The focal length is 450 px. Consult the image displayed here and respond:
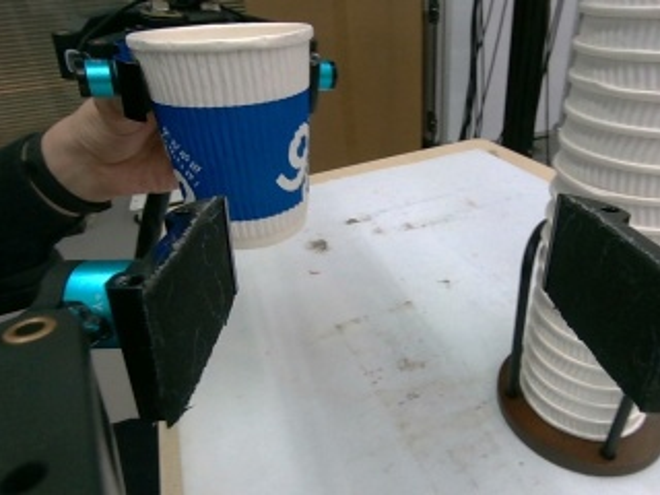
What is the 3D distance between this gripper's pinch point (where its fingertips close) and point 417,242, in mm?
402

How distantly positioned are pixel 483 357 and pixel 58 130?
0.346m

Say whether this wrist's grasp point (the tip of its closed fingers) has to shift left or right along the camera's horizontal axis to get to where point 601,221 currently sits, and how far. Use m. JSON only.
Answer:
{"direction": "right", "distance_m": 0.039}

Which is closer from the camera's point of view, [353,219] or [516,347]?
[516,347]

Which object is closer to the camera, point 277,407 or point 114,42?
point 114,42

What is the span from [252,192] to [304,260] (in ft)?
0.992

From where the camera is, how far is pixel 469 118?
1.393 metres

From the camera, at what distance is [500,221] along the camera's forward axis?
20.69 inches

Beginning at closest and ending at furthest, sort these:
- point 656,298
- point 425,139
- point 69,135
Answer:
point 656,298, point 69,135, point 425,139

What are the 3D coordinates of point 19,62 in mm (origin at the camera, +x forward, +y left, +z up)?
(2023, 1353, 808)

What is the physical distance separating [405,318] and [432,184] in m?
0.296

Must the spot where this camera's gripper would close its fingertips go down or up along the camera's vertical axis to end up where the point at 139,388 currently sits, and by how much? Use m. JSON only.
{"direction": "down", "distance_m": 0.017}

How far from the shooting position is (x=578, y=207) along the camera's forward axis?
94mm

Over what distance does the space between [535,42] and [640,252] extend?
1494 mm

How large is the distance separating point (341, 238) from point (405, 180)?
7.28 inches

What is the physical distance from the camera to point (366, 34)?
71.51 inches

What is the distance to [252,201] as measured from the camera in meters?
0.197

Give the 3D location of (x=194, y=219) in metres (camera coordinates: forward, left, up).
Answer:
(0.093, 0.027, 0.006)

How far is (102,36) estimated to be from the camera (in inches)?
8.39

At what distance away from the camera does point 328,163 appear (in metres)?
2.057

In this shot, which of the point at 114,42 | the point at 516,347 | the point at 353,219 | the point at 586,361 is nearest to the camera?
the point at 114,42

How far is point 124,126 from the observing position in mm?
270

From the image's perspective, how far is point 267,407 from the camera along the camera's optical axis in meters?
0.330

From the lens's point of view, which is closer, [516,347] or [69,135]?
[516,347]

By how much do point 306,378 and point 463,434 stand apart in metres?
0.123

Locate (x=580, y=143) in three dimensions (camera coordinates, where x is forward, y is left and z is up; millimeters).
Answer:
(199, -116, 48)

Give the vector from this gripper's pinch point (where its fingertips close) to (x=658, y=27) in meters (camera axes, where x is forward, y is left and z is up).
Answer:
(0.045, -0.106, 0.087)
